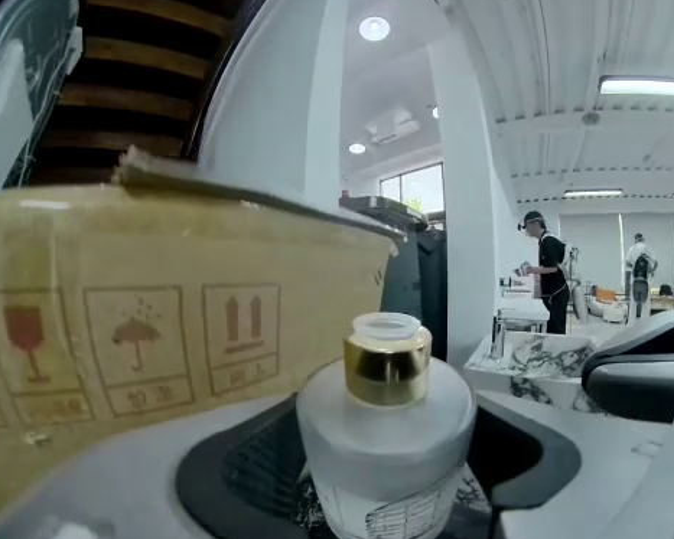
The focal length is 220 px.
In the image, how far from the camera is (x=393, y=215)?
2.571 ft

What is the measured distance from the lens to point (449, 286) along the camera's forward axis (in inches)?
40.60

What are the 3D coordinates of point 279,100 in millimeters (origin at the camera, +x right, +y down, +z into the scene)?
(-185, -495, 568)

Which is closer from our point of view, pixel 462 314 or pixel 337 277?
pixel 337 277

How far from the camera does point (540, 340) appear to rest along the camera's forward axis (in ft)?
2.02

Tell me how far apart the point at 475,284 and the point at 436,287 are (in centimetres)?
29.6

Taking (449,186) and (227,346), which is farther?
(449,186)

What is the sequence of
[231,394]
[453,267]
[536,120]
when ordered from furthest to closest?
[536,120] > [453,267] > [231,394]

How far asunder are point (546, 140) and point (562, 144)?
0.31 metres

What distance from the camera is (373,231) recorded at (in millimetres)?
208

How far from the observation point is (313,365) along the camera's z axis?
0.563 feet

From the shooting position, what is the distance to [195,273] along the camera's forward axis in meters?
0.10

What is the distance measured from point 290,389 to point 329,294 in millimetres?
81

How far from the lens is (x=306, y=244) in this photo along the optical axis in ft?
0.50

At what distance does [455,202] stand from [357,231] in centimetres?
105.8

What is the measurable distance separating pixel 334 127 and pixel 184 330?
539 mm

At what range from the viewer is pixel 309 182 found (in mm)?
445

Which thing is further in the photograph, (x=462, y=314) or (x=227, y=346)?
(x=462, y=314)

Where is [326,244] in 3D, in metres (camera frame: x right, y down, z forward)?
(-0.008, -0.019, 0.167)

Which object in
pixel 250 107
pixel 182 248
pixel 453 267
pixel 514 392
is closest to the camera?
pixel 182 248

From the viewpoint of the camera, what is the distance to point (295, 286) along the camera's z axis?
15.1cm

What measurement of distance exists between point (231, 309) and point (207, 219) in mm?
49

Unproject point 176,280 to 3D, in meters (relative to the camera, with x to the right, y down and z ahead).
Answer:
(-0.079, 0.004, 0.099)
